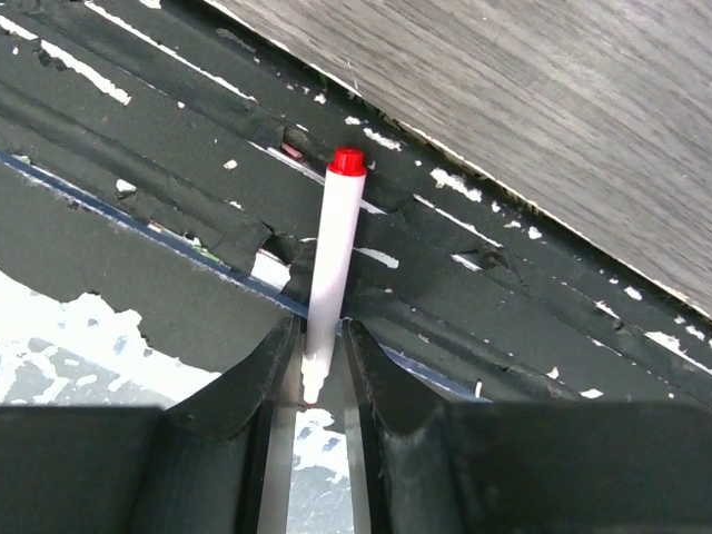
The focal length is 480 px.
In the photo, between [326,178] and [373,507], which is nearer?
[373,507]

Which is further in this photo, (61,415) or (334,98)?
(334,98)

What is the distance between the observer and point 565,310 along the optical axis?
5.80 inches

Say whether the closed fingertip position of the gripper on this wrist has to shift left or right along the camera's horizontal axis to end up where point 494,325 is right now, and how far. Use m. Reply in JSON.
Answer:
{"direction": "right", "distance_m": 0.055}

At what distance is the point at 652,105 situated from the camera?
0.115 m

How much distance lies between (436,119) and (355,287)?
0.180 feet

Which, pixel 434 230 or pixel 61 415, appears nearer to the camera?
pixel 61 415

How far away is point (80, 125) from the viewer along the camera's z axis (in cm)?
12.5

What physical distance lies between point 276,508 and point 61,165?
0.109m

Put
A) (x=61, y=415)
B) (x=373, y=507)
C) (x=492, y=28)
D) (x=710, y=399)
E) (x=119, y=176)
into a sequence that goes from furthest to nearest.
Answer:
(x=710, y=399), (x=119, y=176), (x=492, y=28), (x=373, y=507), (x=61, y=415)

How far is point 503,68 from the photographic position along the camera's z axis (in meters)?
0.112

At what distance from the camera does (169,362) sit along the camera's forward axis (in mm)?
168

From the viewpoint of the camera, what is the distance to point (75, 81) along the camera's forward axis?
118 mm

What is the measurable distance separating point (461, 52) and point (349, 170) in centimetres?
3.7

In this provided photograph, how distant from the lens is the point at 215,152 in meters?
0.127

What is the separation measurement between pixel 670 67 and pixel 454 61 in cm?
4.7

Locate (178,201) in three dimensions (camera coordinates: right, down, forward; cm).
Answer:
(-5.1, -1.9, 13.5)

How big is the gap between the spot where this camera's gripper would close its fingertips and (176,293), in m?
0.047

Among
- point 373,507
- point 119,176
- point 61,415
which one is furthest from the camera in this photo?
point 119,176

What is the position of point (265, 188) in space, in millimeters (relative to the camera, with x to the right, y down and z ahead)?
(-25, -22, 132)

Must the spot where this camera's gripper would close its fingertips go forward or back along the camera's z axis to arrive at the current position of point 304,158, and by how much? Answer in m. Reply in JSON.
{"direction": "back", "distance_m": 0.022}

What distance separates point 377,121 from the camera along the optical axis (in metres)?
0.123

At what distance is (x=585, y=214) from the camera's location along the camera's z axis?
13.0 cm

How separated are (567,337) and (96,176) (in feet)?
0.488

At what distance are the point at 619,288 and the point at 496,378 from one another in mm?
47

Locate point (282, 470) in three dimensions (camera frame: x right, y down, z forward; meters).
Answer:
(-0.016, 0.043, 0.101)

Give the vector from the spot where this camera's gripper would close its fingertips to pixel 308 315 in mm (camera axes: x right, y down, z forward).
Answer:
(-3, -5, 1)
